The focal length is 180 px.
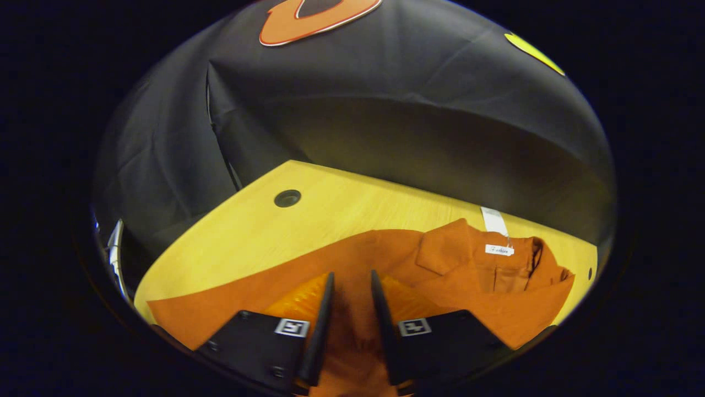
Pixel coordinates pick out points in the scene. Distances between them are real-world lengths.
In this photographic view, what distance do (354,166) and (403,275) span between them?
0.860 feet

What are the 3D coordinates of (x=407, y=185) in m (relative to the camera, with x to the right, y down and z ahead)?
(0.110, -0.040, 0.344)

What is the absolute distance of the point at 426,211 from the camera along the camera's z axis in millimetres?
287

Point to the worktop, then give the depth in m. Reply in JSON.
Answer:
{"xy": [330, 215], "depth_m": 0.287}

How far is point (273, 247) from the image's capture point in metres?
0.23

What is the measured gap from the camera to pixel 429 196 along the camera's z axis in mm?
319

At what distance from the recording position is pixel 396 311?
84 mm

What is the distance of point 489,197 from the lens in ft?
0.84

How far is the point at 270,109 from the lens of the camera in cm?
30.5

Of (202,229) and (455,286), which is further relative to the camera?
(202,229)

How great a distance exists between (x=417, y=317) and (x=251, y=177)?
23.94 inches

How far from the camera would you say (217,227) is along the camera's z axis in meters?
0.26

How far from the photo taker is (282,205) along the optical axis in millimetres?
309

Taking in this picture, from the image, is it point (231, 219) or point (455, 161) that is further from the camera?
point (231, 219)

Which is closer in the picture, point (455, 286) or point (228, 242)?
point (455, 286)

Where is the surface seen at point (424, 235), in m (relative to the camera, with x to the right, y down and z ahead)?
(0.100, 0.052, 0.230)

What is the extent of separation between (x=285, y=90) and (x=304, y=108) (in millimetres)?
60

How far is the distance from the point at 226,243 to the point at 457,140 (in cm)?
40.4
